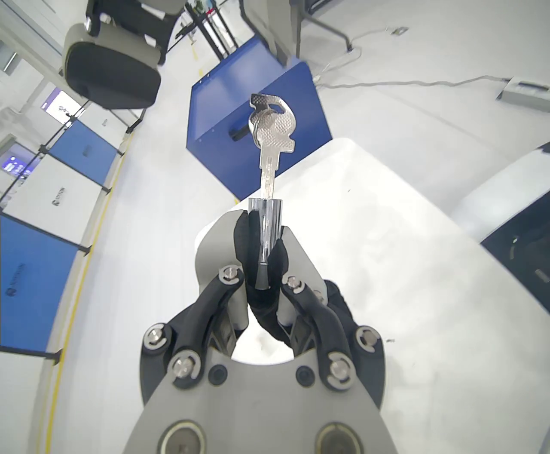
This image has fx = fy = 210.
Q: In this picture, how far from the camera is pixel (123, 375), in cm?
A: Maybe 142.1 cm.
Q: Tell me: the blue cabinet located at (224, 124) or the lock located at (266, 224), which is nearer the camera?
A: The lock is nearer the lens.
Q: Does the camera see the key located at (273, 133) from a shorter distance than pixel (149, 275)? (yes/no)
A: yes
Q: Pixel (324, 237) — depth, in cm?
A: Roughly 48.1 cm.
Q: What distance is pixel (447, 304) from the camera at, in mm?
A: It's 309 mm away.
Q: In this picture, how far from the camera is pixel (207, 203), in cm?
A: Looks like 191.4 cm.
